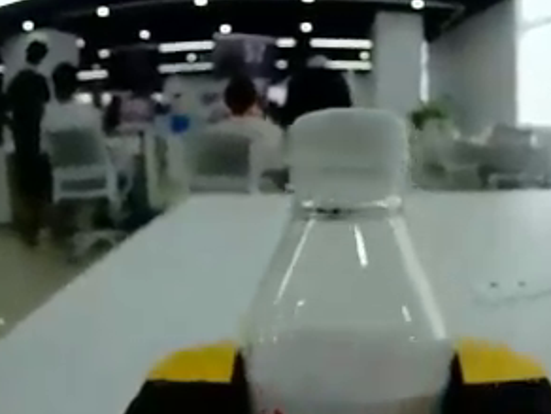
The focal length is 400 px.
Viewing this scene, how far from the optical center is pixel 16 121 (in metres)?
2.688

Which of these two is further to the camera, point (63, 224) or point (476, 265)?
point (63, 224)

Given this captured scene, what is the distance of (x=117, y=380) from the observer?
10.12 inches

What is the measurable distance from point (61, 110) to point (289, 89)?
5.067 feet

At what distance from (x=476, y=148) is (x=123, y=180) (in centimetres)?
274.2

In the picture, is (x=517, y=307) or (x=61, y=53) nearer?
(x=517, y=307)

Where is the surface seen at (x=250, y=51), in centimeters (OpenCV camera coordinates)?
(-23.9, -126.8, 315.2)

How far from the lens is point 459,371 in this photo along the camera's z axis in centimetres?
8.4

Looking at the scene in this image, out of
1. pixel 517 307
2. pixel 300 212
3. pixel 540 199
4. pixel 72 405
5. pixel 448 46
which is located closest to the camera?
pixel 300 212

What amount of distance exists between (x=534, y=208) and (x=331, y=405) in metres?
0.833

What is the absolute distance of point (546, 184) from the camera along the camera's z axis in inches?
86.96

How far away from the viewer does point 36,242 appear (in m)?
3.200

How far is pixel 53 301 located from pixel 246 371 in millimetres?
368

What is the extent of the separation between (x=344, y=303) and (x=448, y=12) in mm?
6494

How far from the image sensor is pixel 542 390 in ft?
0.223

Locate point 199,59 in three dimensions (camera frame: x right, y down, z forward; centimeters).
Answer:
(-113.8, -205.1, 537.6)

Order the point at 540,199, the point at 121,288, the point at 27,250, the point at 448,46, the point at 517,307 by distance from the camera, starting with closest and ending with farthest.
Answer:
the point at 517,307 → the point at 121,288 → the point at 540,199 → the point at 27,250 → the point at 448,46

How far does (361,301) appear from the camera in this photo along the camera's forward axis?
3.38 inches

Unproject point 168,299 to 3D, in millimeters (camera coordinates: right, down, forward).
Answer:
(-112, 95, 398)

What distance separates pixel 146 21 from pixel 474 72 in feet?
15.886

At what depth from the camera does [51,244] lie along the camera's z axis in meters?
3.166

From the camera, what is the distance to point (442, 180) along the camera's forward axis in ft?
10.477

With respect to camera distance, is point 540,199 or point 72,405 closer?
point 72,405
